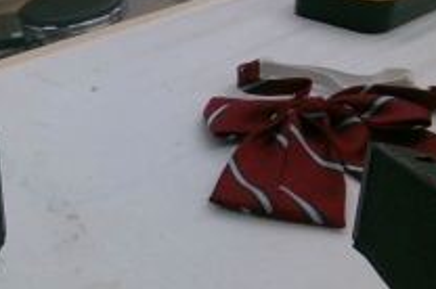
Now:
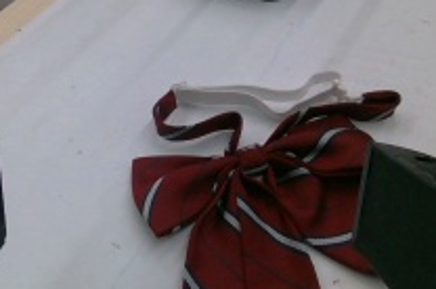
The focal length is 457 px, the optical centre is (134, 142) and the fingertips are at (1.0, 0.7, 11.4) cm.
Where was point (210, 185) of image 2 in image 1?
[270, 115]
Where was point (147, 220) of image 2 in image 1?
[209, 127]
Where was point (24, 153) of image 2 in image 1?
[124, 84]
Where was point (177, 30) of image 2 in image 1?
[277, 38]
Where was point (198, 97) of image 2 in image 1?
[279, 69]
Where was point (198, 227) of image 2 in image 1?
[251, 137]
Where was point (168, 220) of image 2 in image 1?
[226, 129]
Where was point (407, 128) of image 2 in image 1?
out of view
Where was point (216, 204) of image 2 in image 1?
[271, 127]
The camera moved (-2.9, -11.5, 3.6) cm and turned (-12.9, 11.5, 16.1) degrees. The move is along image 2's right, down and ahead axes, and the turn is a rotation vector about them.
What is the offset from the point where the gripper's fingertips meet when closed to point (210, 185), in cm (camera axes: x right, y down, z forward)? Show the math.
In image 1: (270, 115)
Lens distortion: small
Without the rotation = (270, 115) rotated by (12.9, -11.5, -16.1) degrees = (152, -12)
Shift in y = -12 − 185 = -197 px
Pixels from centre = -12 − 142 = -154 px
Depth = (focal length × move down − pixels from centre × move ahead) / shift = (457 × (-11.5) − (-154) × 3.6) / (-197) = (-5255.5 − (-554.4)) / (-197) = -4701.1 / (-197) = 23.9 cm
Right of the camera = (x − centre x) × depth / focal length = (210 − 134) × 23.9 / 457 = 4.0 cm
Down from the camera = (y − centre y) × depth / focal length = (185 − 142) × 23.9 / 457 = 2.2 cm
From the fingertips = (right, down, depth) − fingertips = (4.0, 2.2, 23.9) − (1.0, 0.7, 11.4) = (3.0, 1.5, 12.5) cm
Between the fingers? no
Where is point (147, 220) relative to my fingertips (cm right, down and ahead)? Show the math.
In image 1: (209, 127)
Lens distortion: small
Without the rotation = (209, 127) rotated by (12.9, -11.5, -16.1) degrees = (96, 15)
Shift in y = 15 − 220 = -205 px
Pixels from centre = 15 − 142 = -127 px
Depth = (focal length × move down − pixels from centre × move ahead) / shift = (457 × (-11.5) − (-127) × 3.6) / (-205) = (-5255.5 − (-457.2)) / (-205) = -4798.3 / (-205) = 23.4 cm
Right of the camera = (x − centre x) × depth / focal length = (147 − 134) × 23.4 / 457 = 0.7 cm
Down from the camera = (y − centre y) × depth / focal length = (220 − 142) × 23.4 / 457 = 4.0 cm
From the fingertips = (right, down, depth) − fingertips = (0.7, 4.0, 23.4) − (1.0, 0.7, 11.4) = (-0.3, 3.3, 12.0) cm
Between the fingers? no
